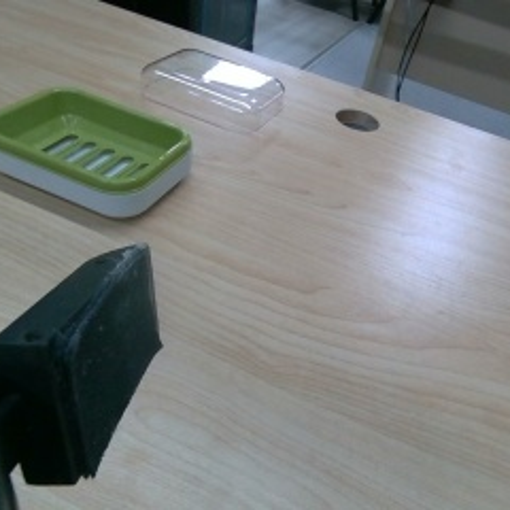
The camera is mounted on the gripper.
Quick one: depth of the lid @ (209, 88) in cm?
44.1 cm
Quick one: depth of the green soap dish @ (96, 154) in cm?
35.7 cm
Determine the length of the lid @ (209, 88). In cm, please.
13.3 cm
